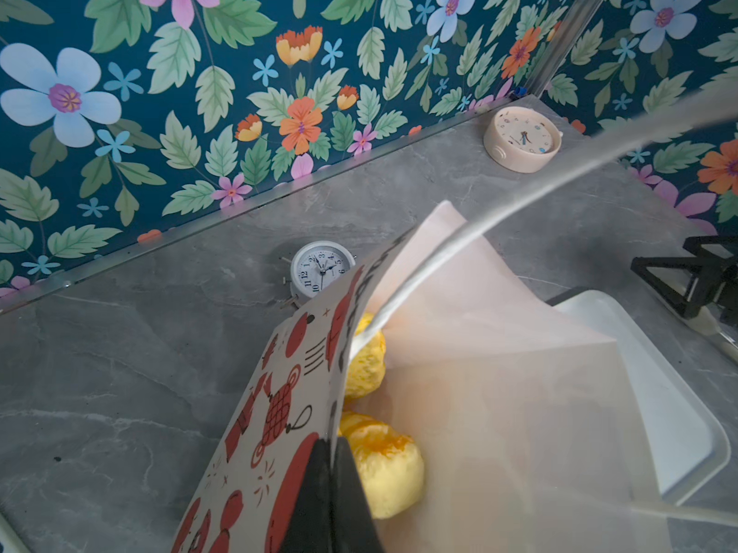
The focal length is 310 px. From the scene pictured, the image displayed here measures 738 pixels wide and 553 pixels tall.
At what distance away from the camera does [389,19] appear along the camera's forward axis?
1.369 feet

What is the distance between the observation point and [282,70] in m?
0.37

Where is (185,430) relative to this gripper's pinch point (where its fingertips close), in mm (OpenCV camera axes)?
(-184, 102, 213)

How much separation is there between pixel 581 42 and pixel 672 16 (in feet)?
0.42

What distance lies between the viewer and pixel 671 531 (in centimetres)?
36.5

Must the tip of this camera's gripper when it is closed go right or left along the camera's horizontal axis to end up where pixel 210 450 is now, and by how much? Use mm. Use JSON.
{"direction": "left", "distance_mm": 155}

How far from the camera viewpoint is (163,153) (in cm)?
34.8

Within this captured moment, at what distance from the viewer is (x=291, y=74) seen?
384 millimetres

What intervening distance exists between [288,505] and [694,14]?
849mm

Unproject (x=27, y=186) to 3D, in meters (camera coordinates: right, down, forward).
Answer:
(-0.355, -0.089, 0.281)

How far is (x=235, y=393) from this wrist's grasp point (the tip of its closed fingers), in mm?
287

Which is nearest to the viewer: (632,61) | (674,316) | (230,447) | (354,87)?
(230,447)

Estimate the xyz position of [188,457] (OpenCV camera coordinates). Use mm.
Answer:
(-186, 175, 296)

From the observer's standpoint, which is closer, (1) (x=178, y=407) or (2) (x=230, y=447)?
(2) (x=230, y=447)

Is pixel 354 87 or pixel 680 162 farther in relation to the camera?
pixel 680 162

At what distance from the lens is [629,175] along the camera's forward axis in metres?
0.65

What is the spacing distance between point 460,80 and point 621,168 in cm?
35.1

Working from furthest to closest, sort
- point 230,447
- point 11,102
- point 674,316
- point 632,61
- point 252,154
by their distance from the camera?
1. point 632,61
2. point 674,316
3. point 252,154
4. point 11,102
5. point 230,447

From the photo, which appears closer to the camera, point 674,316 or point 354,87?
point 354,87

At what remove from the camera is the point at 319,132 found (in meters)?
0.48

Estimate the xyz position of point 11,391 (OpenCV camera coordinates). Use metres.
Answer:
(-0.384, 0.116, 0.285)

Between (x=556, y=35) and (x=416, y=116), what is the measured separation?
350 millimetres

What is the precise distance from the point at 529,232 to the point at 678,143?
0.36 meters

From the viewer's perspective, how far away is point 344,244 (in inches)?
17.83

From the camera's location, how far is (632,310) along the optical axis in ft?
1.63

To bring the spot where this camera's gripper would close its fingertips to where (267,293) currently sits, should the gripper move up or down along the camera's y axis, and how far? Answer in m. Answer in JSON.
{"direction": "up", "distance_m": 0.031}

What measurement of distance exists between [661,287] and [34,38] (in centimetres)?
66.5
